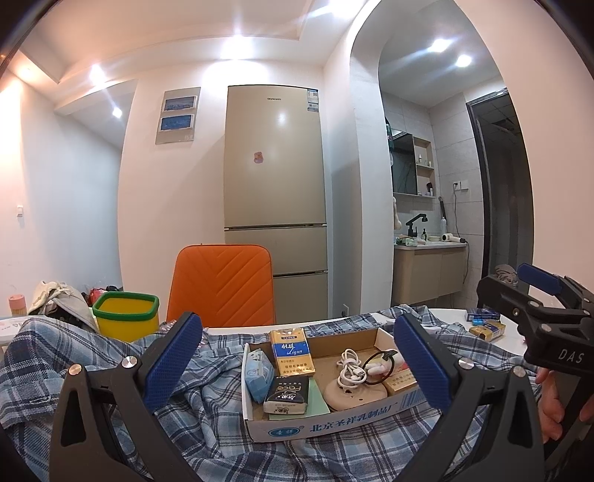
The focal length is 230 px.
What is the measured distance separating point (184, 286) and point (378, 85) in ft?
5.629

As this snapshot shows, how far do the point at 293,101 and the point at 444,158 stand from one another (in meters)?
1.710

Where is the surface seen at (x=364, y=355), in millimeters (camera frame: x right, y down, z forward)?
(120, 191, 358)

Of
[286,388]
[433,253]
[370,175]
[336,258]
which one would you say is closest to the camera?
[286,388]

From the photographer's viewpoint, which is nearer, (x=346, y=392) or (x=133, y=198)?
(x=346, y=392)

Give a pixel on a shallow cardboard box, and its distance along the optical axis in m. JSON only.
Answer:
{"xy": [334, 426], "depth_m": 0.183}

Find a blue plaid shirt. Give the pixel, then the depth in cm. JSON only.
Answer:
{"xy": [208, 415], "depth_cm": 19.6}

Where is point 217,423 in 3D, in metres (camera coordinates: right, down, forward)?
(-0.088, 0.197, 0.187)

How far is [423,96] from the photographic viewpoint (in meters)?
1.711

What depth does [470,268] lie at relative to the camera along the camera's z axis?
1.623 metres

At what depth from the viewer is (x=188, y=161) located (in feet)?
4.732

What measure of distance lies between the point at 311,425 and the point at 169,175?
170.7 centimetres

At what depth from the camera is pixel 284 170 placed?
1.106 meters

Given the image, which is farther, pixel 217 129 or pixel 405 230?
pixel 405 230

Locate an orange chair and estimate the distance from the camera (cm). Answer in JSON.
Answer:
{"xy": [223, 286], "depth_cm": 67.8}

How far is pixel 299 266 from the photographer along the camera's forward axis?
45.62 inches

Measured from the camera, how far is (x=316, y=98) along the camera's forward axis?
1112mm

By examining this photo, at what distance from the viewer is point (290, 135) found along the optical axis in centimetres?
109.8

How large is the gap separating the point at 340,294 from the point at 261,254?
109.5cm

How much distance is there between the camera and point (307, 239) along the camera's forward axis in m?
1.158
